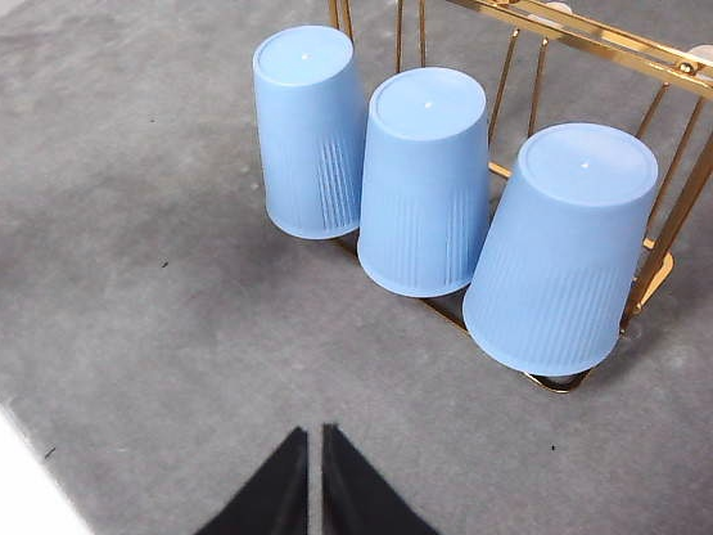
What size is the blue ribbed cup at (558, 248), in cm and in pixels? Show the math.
Physical size ~ 11.5 cm
Edge pixels: (526, 372), (592, 124)
Apparent size = sqrt((592 - 526)**2 + (372 - 124)**2) = 257 px
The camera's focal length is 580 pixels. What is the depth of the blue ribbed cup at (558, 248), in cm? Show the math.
Distance from the camera = focal length * physical size / apparent size = 580 * 11.5 / 257 = 26.0 cm
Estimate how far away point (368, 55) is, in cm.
54.2
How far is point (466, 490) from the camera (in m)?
0.32
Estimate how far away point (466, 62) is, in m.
0.51
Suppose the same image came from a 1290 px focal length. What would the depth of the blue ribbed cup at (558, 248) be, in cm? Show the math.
Distance from the camera = focal length * physical size / apparent size = 1290 * 11.5 / 257 = 57.7 cm
